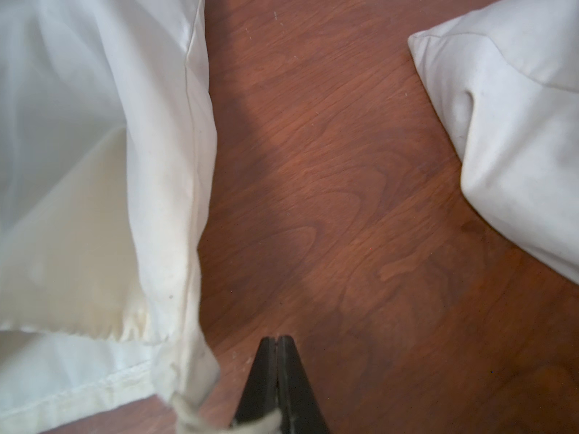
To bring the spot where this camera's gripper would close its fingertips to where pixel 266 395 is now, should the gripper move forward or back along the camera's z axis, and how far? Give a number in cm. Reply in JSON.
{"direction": "back", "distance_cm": 2.7}

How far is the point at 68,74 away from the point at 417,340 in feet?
0.82

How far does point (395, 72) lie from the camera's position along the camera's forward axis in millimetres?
212

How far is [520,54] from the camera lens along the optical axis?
13.8 centimetres

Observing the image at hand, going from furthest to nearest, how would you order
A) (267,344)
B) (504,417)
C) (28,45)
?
(28,45) > (504,417) > (267,344)

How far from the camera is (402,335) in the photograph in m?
0.13

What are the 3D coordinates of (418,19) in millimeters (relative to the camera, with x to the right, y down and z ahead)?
(127, -182, 244)

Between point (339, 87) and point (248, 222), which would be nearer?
point (248, 222)

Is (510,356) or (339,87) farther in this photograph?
(339,87)

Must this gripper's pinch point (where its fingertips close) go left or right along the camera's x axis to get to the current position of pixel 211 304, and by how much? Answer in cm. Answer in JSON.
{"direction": "left", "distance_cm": 3.9}

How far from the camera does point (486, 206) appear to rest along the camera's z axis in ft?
0.48

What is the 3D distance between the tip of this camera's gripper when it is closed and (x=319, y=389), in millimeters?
42

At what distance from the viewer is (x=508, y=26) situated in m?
0.15

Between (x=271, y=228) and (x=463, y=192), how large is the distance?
0.12 metres

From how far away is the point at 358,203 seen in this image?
0.527 feet

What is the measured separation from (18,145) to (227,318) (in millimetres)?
146

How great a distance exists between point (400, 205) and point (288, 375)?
0.412 feet

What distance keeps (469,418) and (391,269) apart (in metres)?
0.07

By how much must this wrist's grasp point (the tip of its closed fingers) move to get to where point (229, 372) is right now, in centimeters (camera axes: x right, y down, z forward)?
(-2.6, 2.3, 2.4)

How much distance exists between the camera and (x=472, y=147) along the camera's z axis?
0.15m

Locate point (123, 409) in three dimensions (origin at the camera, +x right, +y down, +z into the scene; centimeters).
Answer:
(-7.8, 8.4, 11.1)

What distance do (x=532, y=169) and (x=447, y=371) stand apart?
0.10 metres

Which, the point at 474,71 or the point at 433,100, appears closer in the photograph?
the point at 474,71

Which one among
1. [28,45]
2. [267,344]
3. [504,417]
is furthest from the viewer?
[28,45]

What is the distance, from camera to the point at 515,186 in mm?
135

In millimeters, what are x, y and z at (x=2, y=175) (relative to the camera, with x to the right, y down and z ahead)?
(-154, -21, 122)

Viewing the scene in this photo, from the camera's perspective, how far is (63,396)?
10.7 centimetres
